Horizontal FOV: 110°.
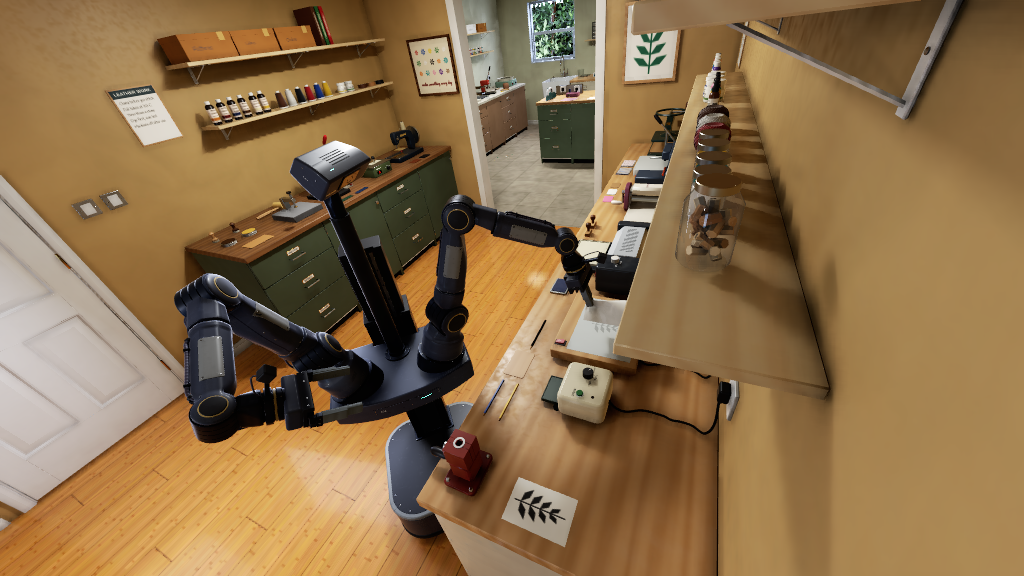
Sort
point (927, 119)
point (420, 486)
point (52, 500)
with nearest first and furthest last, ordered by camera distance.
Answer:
point (927, 119) → point (420, 486) → point (52, 500)

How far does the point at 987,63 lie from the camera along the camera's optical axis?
236 mm

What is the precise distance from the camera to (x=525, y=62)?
285.99 inches

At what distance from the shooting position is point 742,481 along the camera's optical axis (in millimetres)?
638

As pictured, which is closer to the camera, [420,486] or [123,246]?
[420,486]

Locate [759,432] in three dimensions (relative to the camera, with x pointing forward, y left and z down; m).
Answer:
(0.588, -0.401, 0.234)

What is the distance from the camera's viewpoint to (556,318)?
135.4cm

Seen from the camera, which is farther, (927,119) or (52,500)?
(52,500)

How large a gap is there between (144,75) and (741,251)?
311.8cm

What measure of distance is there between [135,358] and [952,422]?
3.296m

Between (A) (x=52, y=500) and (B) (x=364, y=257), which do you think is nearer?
(B) (x=364, y=257)

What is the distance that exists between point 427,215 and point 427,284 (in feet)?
2.532

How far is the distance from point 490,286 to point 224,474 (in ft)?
6.717

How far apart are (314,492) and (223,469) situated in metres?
0.612

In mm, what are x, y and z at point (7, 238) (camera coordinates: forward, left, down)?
(1742, 2424, -238)

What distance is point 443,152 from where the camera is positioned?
3624mm

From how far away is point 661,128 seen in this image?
2878mm

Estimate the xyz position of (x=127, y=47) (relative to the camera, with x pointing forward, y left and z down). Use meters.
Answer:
(2.003, 2.124, -1.328)

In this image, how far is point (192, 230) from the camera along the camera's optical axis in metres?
2.395

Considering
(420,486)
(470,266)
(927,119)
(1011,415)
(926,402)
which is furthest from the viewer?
(470,266)

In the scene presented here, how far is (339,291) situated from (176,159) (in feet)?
4.082

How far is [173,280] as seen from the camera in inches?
92.27

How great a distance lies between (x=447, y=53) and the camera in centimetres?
322.0
